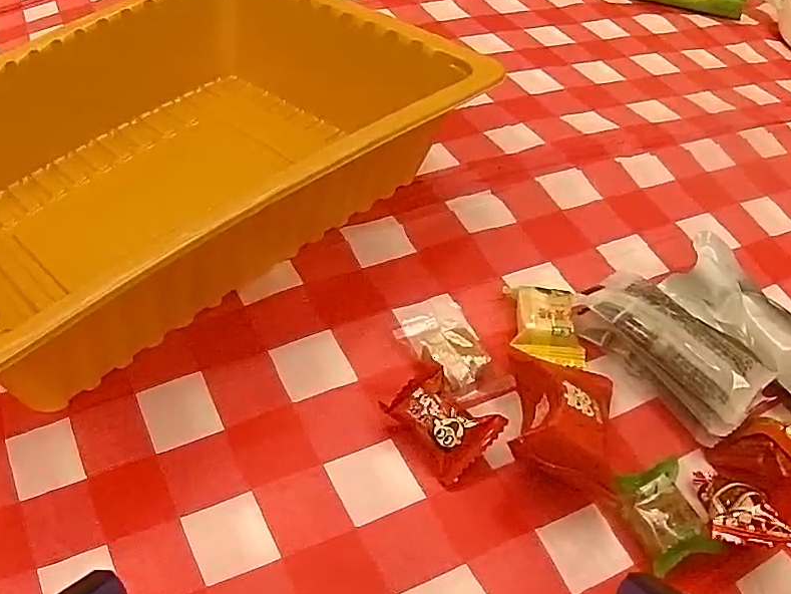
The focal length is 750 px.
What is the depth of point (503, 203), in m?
0.361
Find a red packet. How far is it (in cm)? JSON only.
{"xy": [421, 406], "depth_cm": 26.8}
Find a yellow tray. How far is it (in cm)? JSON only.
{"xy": [53, 212], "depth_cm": 35.2}
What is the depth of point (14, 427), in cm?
27.2
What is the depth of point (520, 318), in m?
0.305
